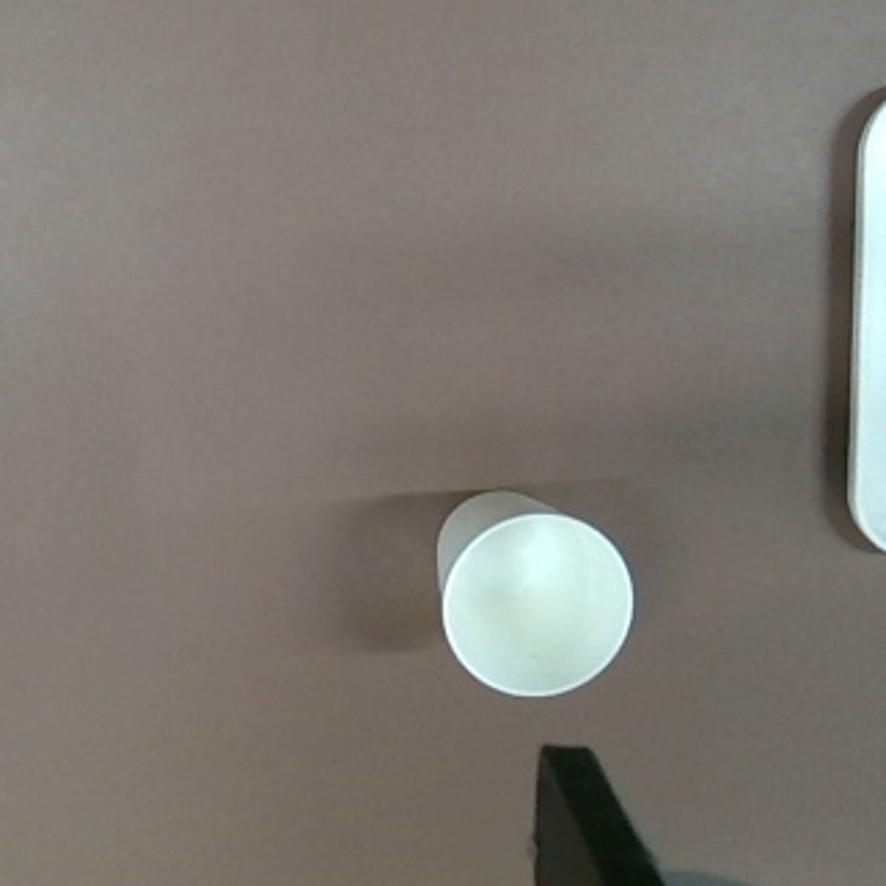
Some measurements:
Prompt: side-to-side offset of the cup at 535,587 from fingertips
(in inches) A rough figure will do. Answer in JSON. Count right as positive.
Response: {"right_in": 4}

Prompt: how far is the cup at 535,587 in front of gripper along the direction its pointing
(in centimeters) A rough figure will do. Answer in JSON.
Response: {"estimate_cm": 27}

